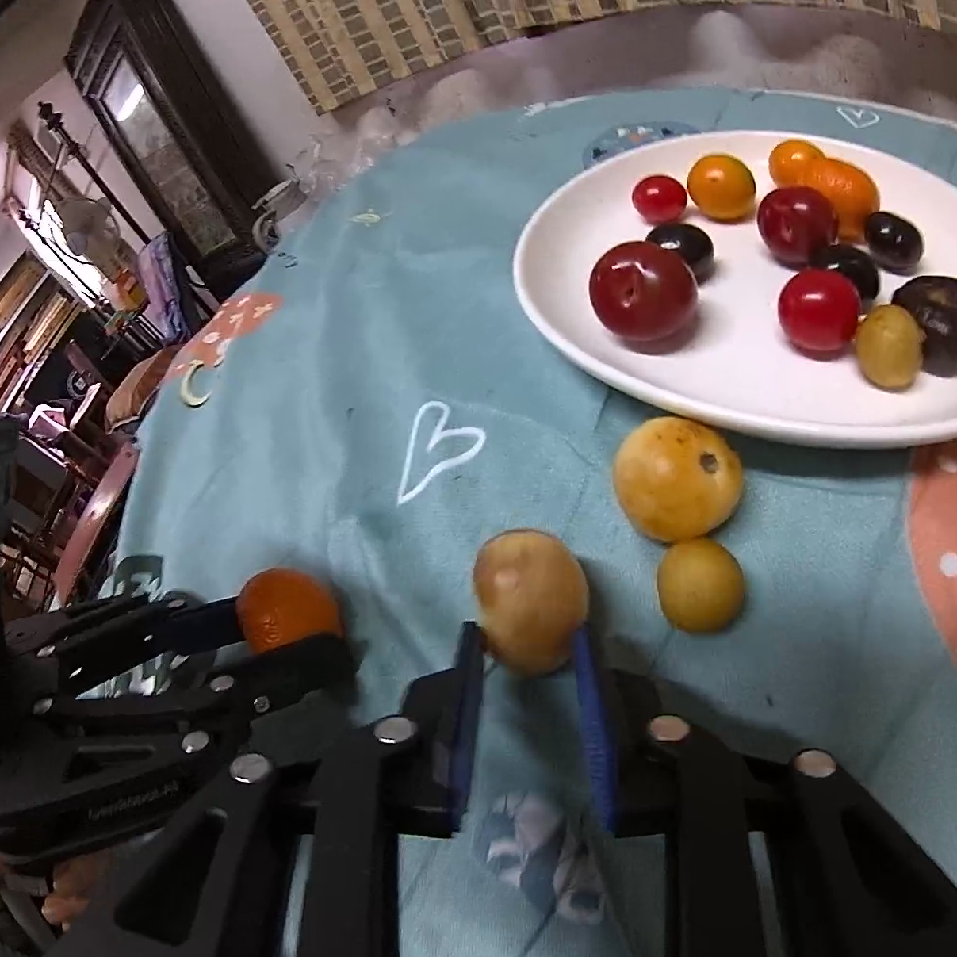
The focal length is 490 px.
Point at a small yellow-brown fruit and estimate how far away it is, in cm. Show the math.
Pixel: (528, 581)
Endpoints: (519, 530), (547, 672)
Apparent span = √((547 - 519)² + (672 - 530)²) = 145 px
Actual span ≈ 4.0 cm
Depth = focal length · actual span / apparent span = 490 · 4.0 / 145 = 13.5 cm
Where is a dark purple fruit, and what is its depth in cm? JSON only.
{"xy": [840, 258], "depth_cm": 14.6}
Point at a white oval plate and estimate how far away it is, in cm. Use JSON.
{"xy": [739, 377], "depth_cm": 16.5}
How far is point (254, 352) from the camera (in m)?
0.325
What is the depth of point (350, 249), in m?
0.360
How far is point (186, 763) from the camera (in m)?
0.077
